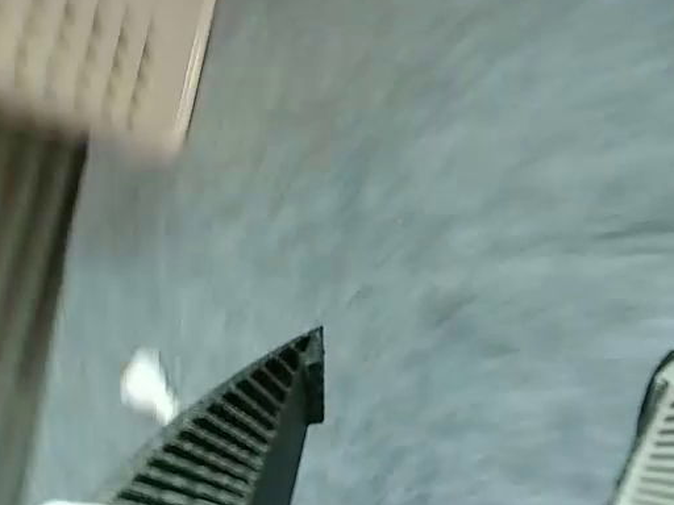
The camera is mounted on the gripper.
real distance the surface at (307, 9) to the surface at (215, 116)	8 cm
distance from the surface at (220, 379) to the surface at (196, 167)	13 cm
the surface at (196, 167)-the surface at (620, 324) closer to camera	The surface at (620, 324)
Euclidean the surface at (127, 334)–the surface at (620, 324)	27 cm
the surface at (307, 9) depth	32 cm
depth to the surface at (215, 116)	35 cm
the surface at (127, 334) camera depth	35 cm
